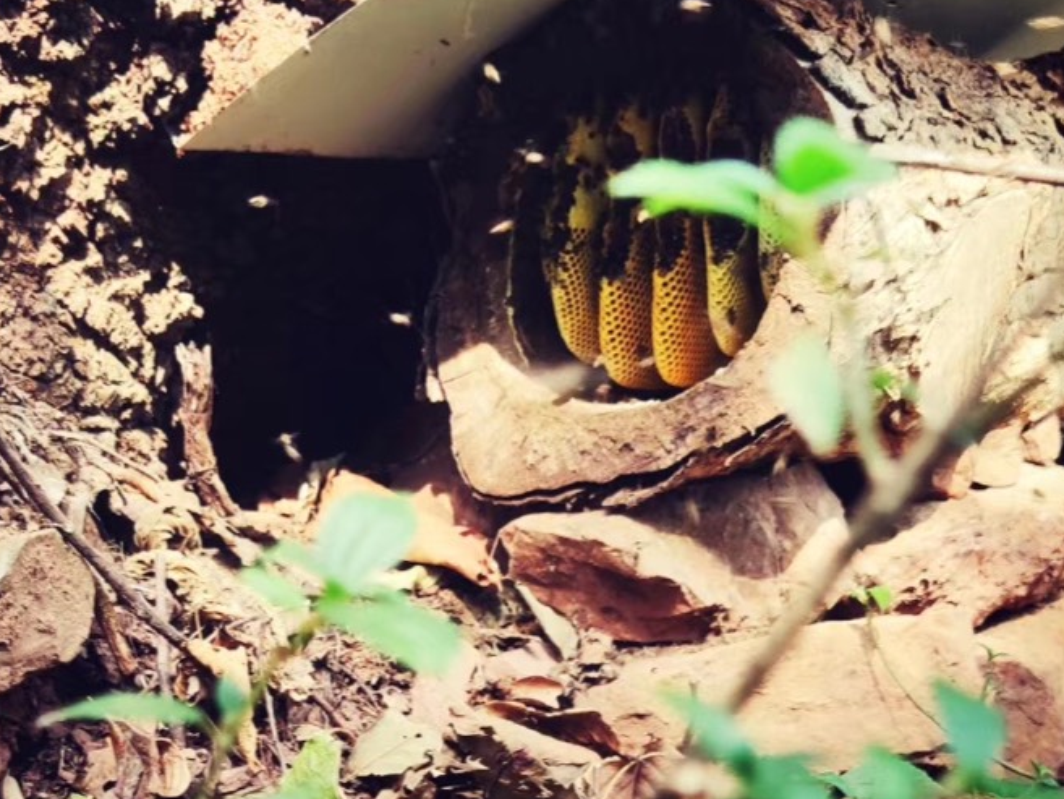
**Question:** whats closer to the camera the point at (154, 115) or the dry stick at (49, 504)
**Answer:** dry stick at (49, 504)

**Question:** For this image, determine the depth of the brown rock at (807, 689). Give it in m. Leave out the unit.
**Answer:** 0.835

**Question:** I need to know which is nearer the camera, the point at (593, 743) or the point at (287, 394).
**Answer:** point at (593, 743)

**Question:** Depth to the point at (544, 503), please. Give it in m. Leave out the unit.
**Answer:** 0.948

